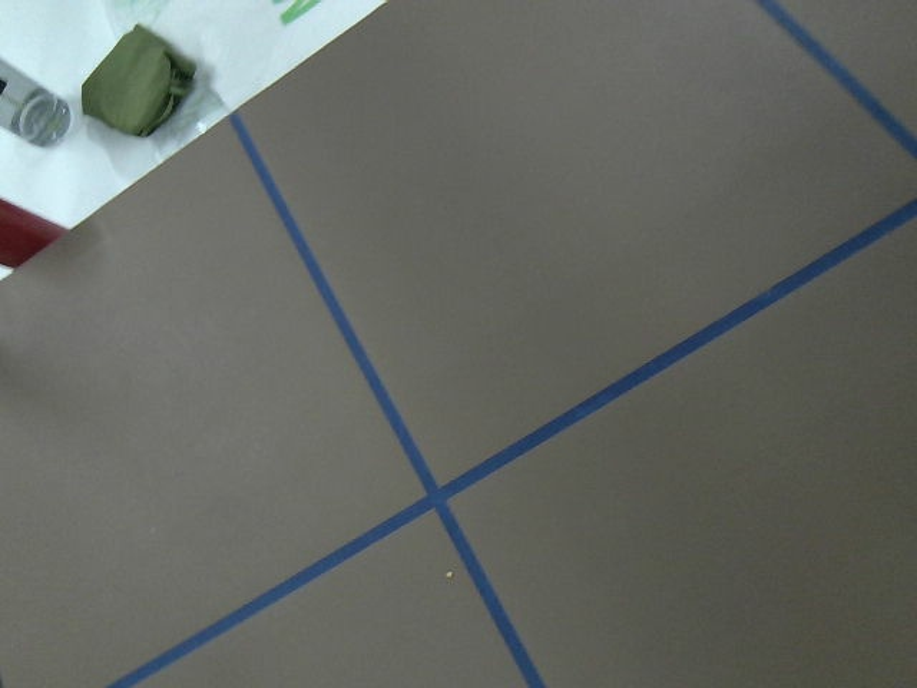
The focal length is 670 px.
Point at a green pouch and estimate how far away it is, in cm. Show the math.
Position in the image: (138, 80)
Edges: (106, 125), (171, 46)
Apparent span = √((171 − 106)² + (125 − 46)²) = 102 px
Actual span ≈ 11.2 cm
Depth = focal length × actual span ÷ apparent span = 670 × 11.2 ÷ 102 = 73.6 cm
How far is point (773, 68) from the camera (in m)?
0.473
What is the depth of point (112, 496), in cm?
54.6
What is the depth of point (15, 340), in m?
0.615
